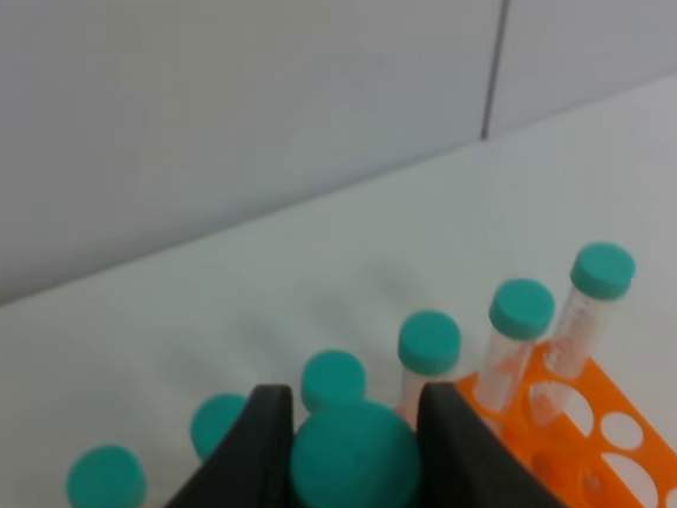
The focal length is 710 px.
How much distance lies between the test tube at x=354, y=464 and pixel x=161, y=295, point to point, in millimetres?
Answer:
314
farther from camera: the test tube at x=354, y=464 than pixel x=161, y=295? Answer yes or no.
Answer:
no
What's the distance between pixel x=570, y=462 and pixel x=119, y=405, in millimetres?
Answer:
213
